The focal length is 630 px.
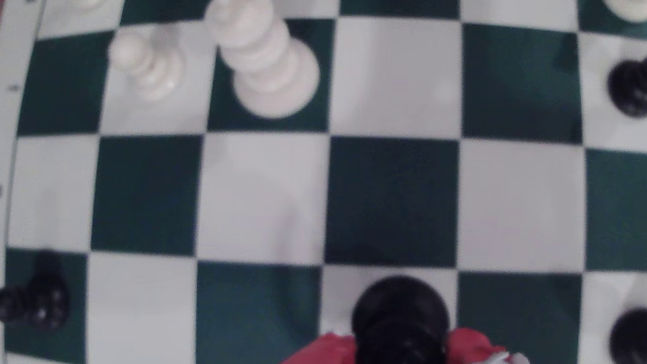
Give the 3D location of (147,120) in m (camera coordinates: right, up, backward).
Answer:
(-0.056, 0.020, -0.187)

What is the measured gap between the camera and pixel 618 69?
0.169 meters

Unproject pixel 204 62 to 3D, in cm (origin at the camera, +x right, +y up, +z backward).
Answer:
(-3.8, 3.8, -18.8)

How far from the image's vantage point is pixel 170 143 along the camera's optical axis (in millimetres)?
185

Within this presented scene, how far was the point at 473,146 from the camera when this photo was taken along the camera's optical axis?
0.573 ft

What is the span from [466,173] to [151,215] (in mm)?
94

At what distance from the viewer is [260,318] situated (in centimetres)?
17.3

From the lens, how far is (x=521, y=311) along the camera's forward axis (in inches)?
6.53

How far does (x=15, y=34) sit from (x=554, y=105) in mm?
192

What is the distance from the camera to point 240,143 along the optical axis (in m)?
0.182

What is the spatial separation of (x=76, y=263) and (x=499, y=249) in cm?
13.0

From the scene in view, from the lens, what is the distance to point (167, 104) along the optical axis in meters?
0.187

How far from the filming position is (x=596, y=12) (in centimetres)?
17.7

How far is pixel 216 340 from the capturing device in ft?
0.570

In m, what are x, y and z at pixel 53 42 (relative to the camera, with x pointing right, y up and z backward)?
(-0.099, 0.052, -0.196)

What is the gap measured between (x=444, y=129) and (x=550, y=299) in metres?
0.058

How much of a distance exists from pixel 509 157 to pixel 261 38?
0.265 feet
